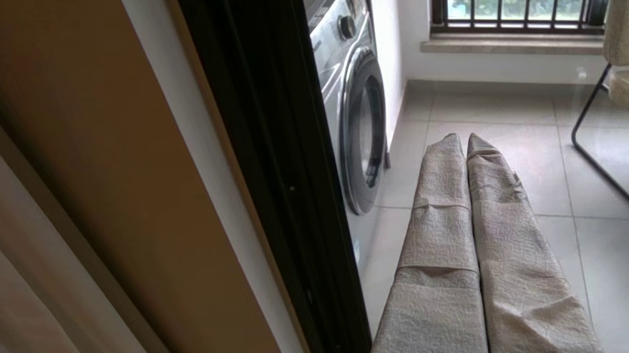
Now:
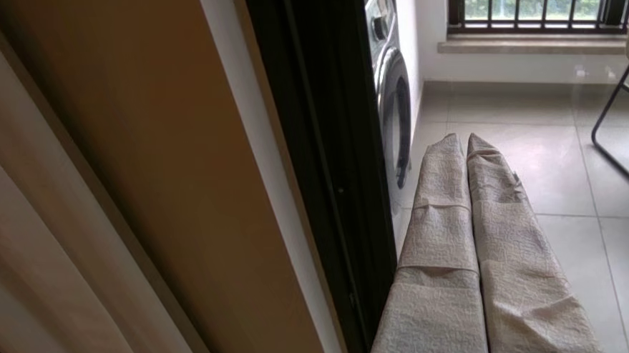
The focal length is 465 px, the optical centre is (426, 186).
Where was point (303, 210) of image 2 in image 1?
[251, 208]
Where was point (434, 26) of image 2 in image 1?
[417, 25]
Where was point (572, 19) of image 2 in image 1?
[555, 19]
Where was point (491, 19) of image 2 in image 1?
[474, 19]
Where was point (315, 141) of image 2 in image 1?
[262, 140]
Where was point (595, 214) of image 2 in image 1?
[571, 214]
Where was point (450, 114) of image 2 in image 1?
[432, 113]
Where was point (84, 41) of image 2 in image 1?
[12, 39]
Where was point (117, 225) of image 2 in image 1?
[61, 221]
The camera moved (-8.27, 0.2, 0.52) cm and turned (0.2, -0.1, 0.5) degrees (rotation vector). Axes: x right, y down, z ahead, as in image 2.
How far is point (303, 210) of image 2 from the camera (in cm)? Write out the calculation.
Same point in image 1: (251, 208)
Lens distortion: small
With the camera's turn undone = (251, 208) rotated by (-0.2, 0.1, -0.5) degrees = (252, 211)
Parallax in x = 252 - 303 = -51 px
Pixels from centre = 252 - 426 = -174 px
Depth = (focal length * move right - pixels from centre * move ahead) / parallax = (465 * (-8.27) - (-174) * 0.52) / (-51) = (-3845.55 - (-90.48)) / (-51) = -3755.07 / (-51) = 73.6 cm
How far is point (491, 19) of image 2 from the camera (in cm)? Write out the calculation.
Same point in image 1: (474, 19)
Lens distortion: small
With the camera's turn undone = (474, 19) rotated by (-0.2, 0.1, -0.5) degrees = (473, 20)
Parallax in x = 473 - 491 = -18 px
Pixels from centre = 473 - 426 = 47 px
Depth = (focal length * move right - pixels from centre * move ahead) / parallax = (465 * (-8.27) - 47 * 0.52) / (-18) = (-3845.55 - 24.44) / (-18) = -3869.99 / (-18) = 215.0 cm
